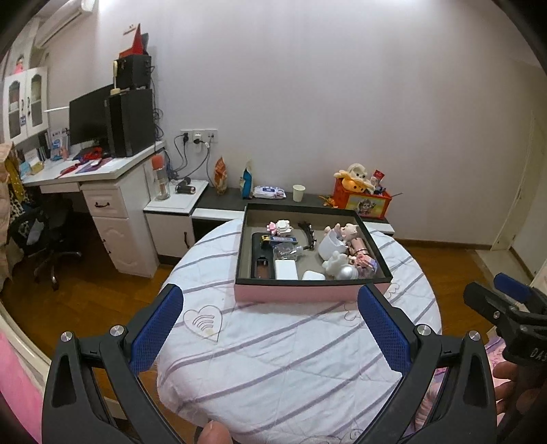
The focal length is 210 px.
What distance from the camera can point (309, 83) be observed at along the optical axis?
0.990 metres

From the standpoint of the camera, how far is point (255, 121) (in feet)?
3.735

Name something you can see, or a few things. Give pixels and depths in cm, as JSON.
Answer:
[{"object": "white cup", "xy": [331, 244], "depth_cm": 40.6}, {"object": "white power bank", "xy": [285, 269], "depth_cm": 37.7}, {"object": "paper cup", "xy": [298, 193], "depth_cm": 124.3}, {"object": "white striped cloth", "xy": [274, 359], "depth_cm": 25.8}, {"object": "low dark-topped cabinet", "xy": [226, 200], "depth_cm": 122.7}, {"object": "orange toy crate", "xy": [362, 200], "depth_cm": 113.6}]

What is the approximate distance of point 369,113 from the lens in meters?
1.060

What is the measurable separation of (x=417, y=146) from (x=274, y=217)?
1317mm

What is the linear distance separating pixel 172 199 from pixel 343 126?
1.107 m

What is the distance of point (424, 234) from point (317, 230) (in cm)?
167.6

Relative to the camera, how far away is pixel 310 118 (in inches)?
43.83

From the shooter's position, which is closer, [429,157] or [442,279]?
[429,157]

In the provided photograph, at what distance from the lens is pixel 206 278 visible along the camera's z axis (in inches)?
14.54

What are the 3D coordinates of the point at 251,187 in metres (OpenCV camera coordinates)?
(-0.104, -0.234, 1.306)

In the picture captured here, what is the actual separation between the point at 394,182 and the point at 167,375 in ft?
5.262

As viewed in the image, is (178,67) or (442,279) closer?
(178,67)

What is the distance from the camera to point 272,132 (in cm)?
117.3

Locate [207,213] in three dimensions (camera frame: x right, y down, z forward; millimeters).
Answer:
(-329, -57, 1105)

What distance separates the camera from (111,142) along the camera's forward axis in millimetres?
847

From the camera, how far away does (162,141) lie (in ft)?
3.827

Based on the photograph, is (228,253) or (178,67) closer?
(228,253)
